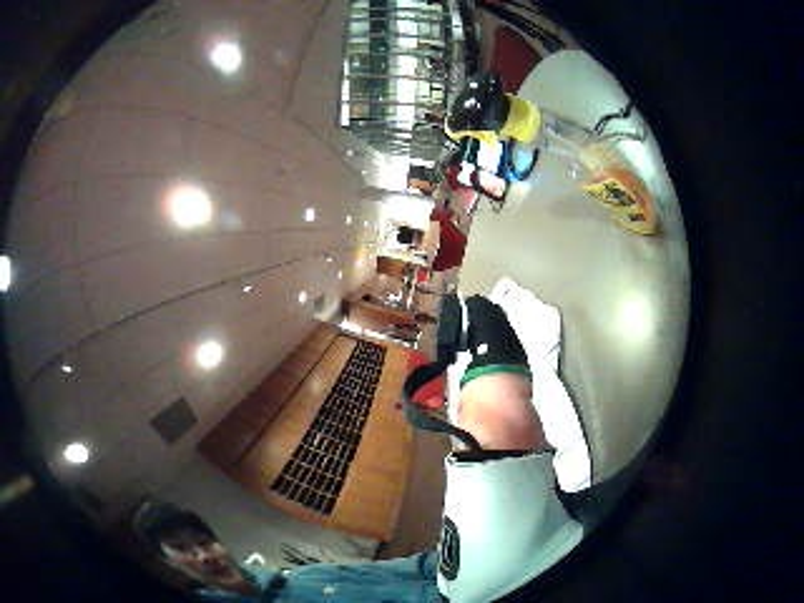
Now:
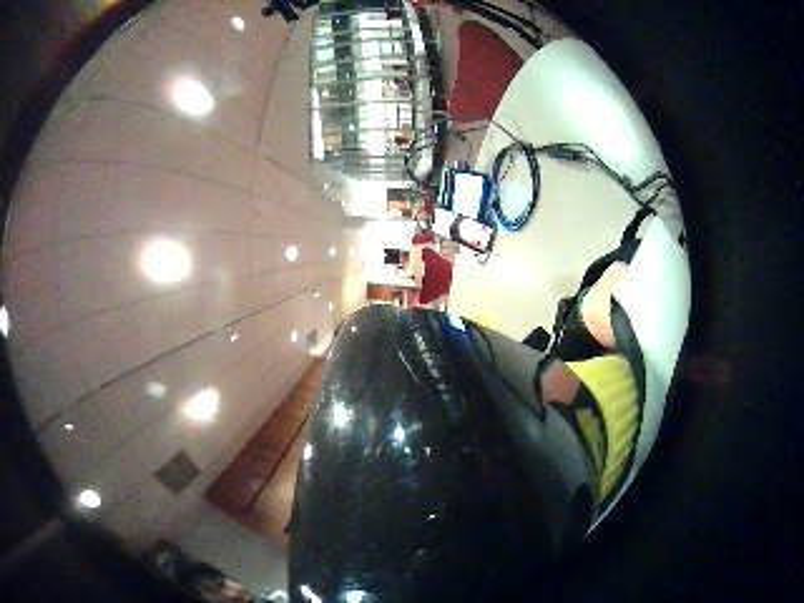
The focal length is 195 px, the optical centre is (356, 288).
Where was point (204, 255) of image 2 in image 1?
[226, 205]
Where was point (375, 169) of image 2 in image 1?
[401, 143]
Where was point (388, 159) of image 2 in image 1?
[415, 135]
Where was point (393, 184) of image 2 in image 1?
[416, 161]
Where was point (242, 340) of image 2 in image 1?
[253, 294]
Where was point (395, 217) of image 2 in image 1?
[414, 194]
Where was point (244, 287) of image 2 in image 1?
[261, 242]
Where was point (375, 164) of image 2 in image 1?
[401, 138]
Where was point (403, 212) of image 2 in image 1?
[423, 191]
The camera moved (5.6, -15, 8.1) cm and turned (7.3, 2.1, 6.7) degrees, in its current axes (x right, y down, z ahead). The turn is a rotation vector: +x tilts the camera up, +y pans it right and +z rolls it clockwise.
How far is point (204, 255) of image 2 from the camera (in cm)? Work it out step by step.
Same point in image 1: (226, 205)
Lens distortion: too large to triangulate
Estimated depth: about 172.9 cm
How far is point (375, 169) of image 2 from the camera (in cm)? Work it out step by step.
Same point in image 1: (401, 143)
Lens distortion: too large to triangulate
Estimated depth: about 487.3 cm
